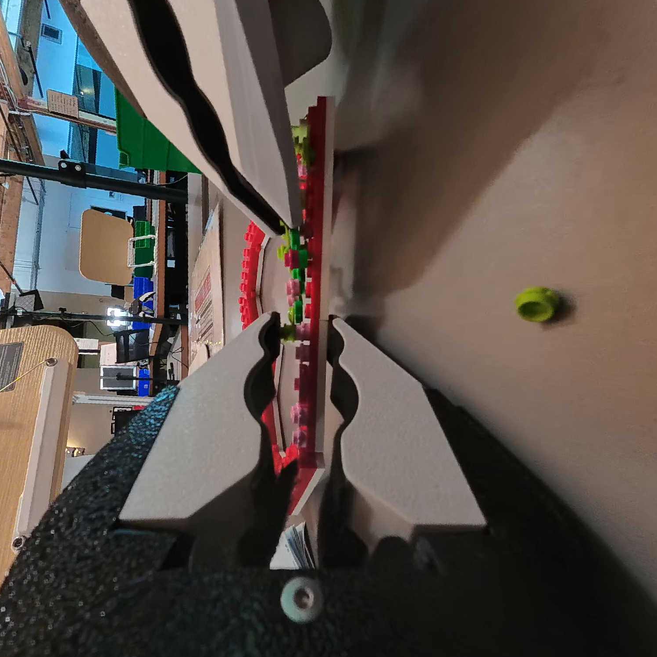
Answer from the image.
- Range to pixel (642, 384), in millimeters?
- ~66 mm
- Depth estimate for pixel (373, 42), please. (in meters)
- ~0.147 m
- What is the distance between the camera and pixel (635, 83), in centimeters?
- ~7.2 cm
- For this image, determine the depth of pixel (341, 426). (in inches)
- ~5.8 in
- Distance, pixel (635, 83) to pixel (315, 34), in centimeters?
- ~10.1 cm
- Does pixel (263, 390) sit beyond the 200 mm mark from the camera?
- no
